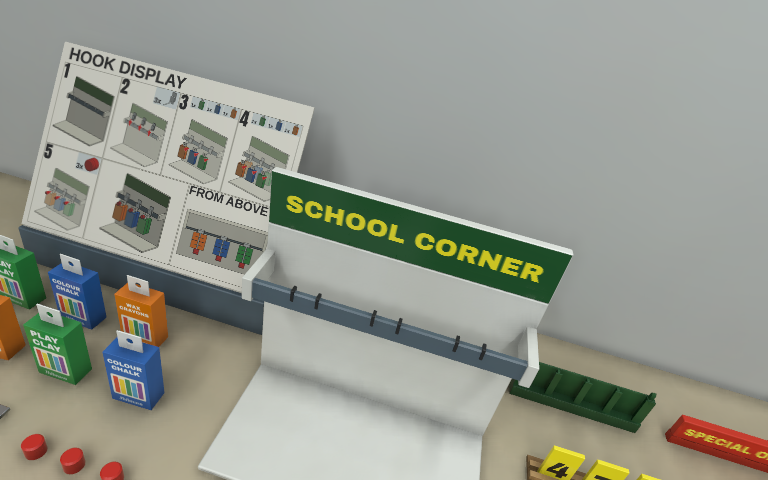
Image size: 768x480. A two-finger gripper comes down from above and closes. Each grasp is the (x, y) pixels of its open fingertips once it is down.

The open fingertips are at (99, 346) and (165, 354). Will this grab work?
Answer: Yes

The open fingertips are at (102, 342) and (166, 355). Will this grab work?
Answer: Yes

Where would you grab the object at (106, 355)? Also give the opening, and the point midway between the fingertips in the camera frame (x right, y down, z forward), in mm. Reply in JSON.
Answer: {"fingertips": [[99, 341], [163, 363]], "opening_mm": 88, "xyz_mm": [-313, 139, 580]}

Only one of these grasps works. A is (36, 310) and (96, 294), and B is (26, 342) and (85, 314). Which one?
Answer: B

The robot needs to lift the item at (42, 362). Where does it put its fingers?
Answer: [[25, 339], [80, 315]]

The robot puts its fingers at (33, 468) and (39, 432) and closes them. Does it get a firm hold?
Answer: Yes

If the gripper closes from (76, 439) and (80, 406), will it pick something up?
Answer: No

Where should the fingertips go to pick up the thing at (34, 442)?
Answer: [[13, 460], [57, 439]]

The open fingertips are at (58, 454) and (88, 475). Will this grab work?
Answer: Yes

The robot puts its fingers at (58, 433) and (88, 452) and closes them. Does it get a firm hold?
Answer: No

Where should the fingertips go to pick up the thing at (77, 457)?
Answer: [[52, 474], [95, 454]]

